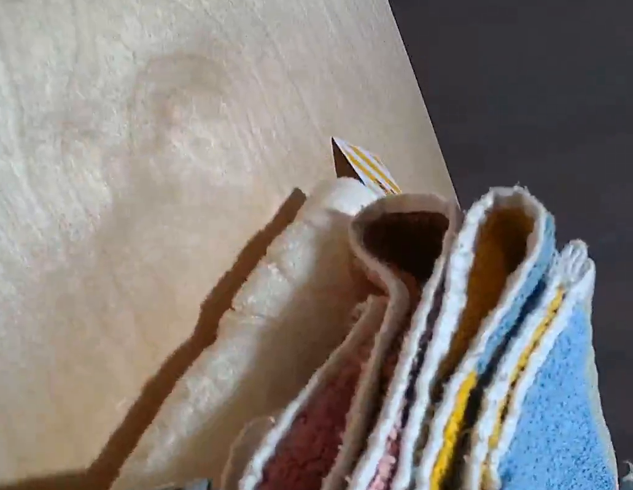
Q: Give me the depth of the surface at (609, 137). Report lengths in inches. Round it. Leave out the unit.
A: 32
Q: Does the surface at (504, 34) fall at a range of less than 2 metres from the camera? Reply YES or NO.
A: YES.
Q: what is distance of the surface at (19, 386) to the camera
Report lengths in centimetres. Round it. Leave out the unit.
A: 14
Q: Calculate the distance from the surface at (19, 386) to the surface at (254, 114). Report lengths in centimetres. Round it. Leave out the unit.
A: 13
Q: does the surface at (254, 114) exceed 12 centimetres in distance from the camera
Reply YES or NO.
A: YES.
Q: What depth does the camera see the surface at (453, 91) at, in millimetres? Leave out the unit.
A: 884
